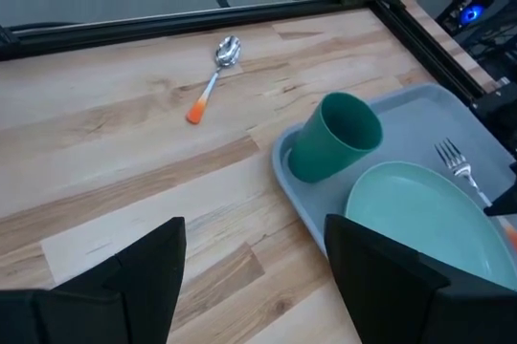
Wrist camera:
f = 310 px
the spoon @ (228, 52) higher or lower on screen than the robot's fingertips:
Higher
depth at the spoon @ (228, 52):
46cm
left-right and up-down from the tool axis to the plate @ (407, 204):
Right 24cm, down 13cm
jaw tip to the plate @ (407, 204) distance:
41cm
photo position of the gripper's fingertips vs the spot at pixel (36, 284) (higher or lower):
Higher
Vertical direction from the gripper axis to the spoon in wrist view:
Up
